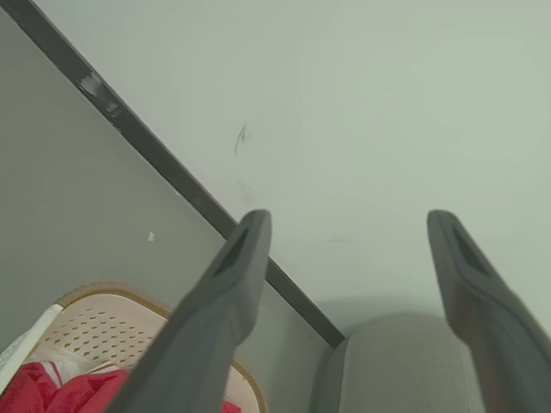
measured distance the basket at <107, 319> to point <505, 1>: 585 millimeters
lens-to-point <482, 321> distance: 76 millimeters
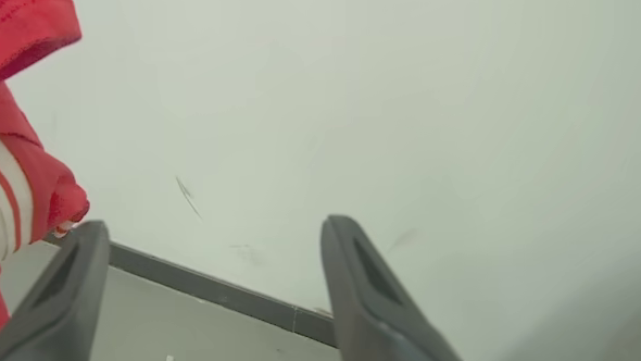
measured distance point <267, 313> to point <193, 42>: 328 millimeters
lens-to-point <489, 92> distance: 457 millimeters
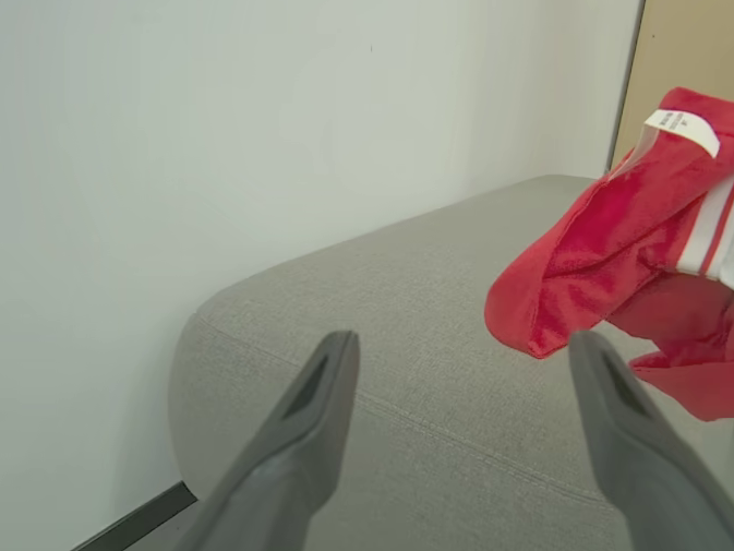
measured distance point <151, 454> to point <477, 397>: 441 millimeters
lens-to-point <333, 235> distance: 798 millimeters
